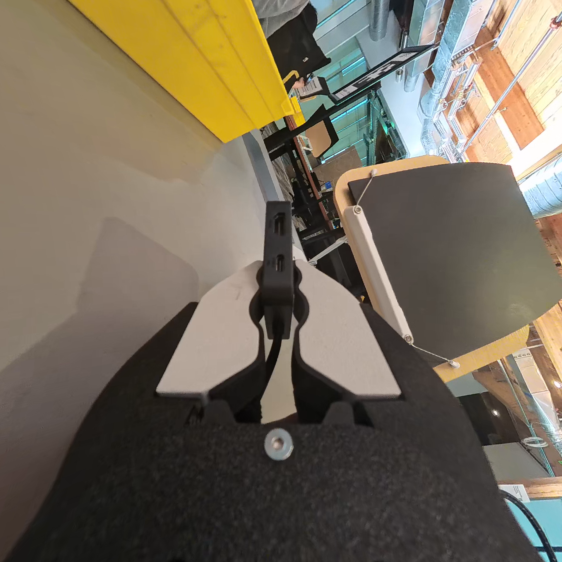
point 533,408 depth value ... 4212 millimetres
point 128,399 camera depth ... 61 millimetres
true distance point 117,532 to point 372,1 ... 6836 millimetres
